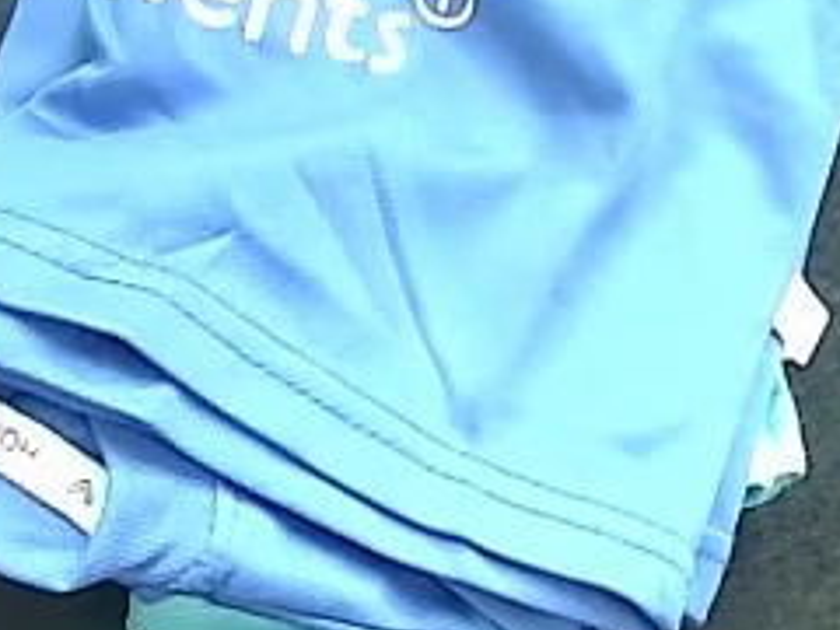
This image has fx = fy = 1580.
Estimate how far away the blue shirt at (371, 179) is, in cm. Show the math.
Physical size ≈ 16.0 cm
Opposite edges: (1, 48), (779, 325)
Size in pixels = √((779 − 1)² + (325 − 48)²) = 826 px
Depth = focal length × physical size / size in pixels = 1580 × 16.0 / 826 = 30.6 cm
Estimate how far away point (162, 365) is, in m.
0.273
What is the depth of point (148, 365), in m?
0.275
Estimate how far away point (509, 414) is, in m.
0.304
